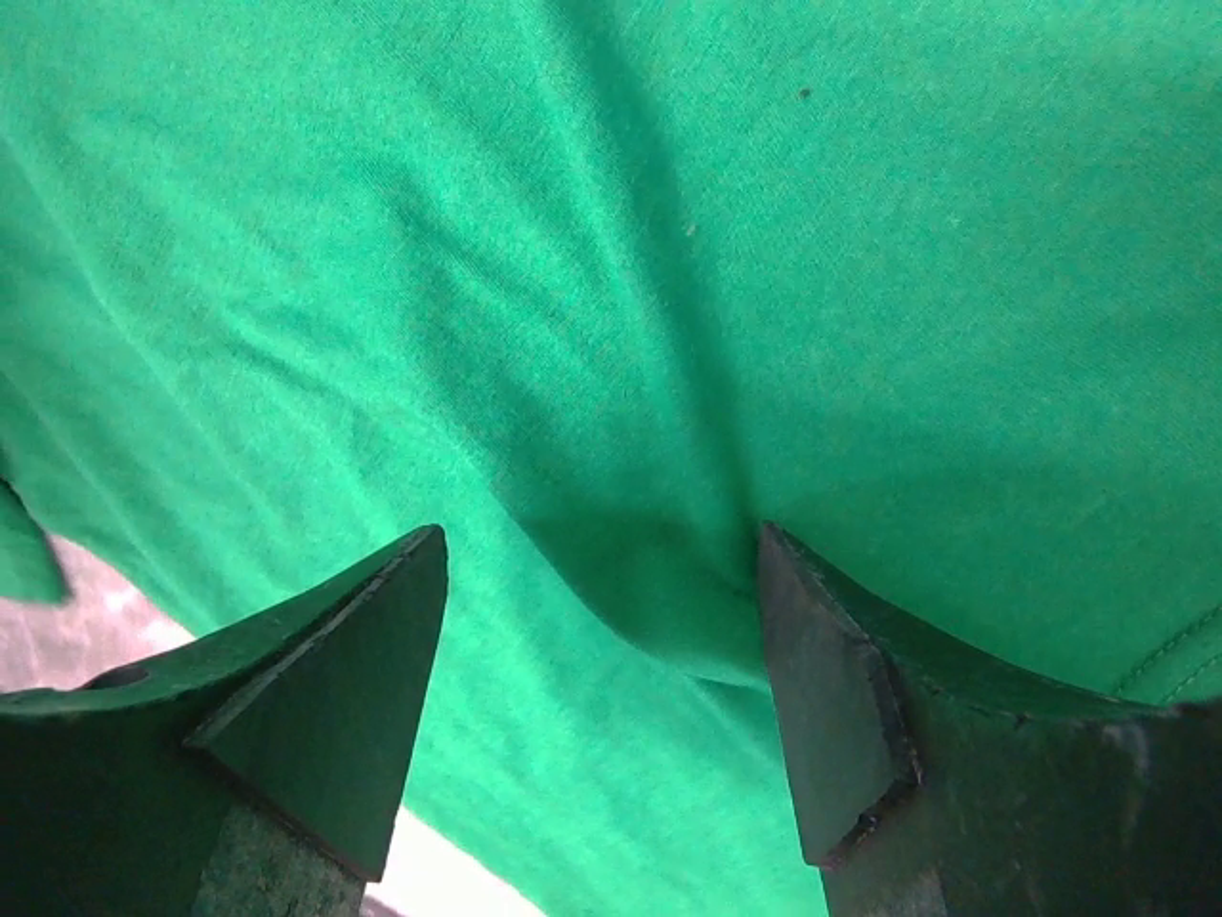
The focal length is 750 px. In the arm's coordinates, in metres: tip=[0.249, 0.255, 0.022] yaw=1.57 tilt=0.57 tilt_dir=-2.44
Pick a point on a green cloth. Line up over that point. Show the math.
Green cloth: pixel (596, 287)
Going straight down, the gripper lands at: (614, 531)
Error right in the image ≈ -0.005 m
Error up in the image ≈ 0.049 m
Image right, in the arm's axes = (cos(yaw), sin(yaw)) = (cos(1.57), sin(1.57)) = (0.001, 1.000)
Image up, in the arm's axes = (-sin(yaw), cos(yaw)) = (-1.000, 0.001)
Move = error right × image right + error up × image up = -0.005 × (0.001, 1.000) + 0.049 × (-1.000, 0.001) = (-0.049, -0.005) m
Target = tip + move = (0.249, 0.255) + (-0.049, -0.005) = (0.200, 0.250) m
Length of the move = √((-0.049)² + (-0.005)²) = 0.049 m
Lined up to begin with (within 0.02 m)? 0.049 ≥ 0.02, so no
